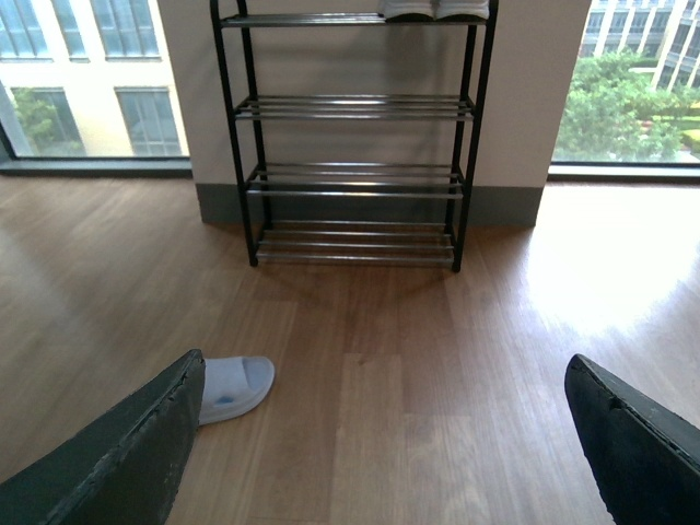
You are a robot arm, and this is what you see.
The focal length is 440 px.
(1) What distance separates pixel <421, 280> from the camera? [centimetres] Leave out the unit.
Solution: 99.8
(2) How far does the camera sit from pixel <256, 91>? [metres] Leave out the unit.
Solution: 1.036
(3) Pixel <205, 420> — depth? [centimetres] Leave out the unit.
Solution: 67.2
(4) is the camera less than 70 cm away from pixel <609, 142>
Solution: No.
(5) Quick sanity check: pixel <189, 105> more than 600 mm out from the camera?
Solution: Yes.
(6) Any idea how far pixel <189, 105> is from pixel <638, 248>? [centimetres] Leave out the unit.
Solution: 120.9
